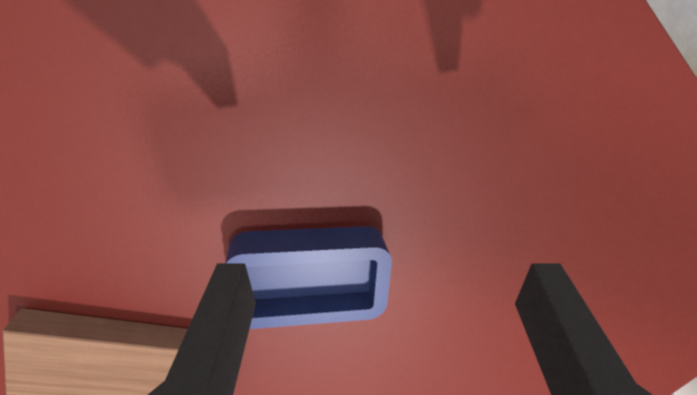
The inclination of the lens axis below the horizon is 62 degrees.
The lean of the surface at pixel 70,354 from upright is 90 degrees.
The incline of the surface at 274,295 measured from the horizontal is 1 degree.
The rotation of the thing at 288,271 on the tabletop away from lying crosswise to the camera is 2 degrees.
